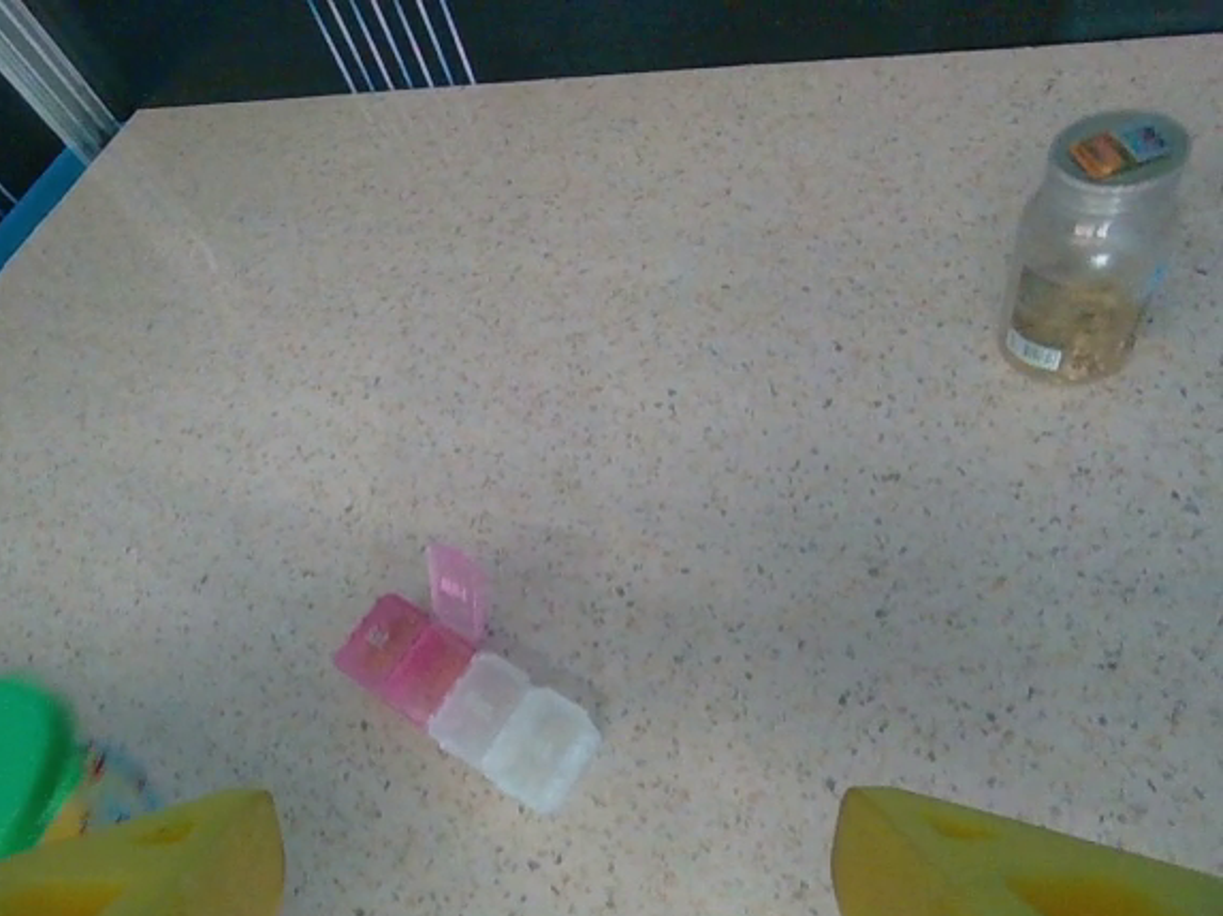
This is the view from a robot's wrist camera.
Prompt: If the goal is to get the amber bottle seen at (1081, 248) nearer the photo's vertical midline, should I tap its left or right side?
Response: right

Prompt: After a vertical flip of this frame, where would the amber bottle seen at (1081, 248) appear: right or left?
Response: right

